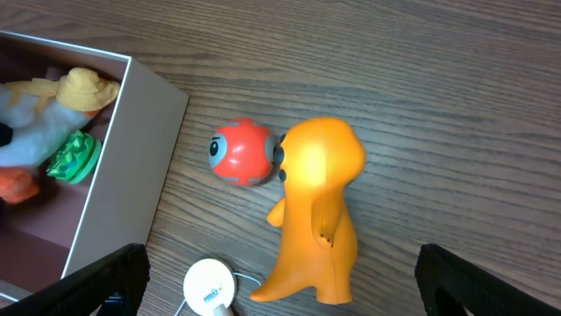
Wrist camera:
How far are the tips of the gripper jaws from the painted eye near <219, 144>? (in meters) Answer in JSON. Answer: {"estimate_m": 0.148}
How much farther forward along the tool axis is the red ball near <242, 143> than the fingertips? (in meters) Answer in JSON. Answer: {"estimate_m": 0.138}
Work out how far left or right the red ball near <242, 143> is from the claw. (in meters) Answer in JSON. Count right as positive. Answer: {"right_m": -0.029}
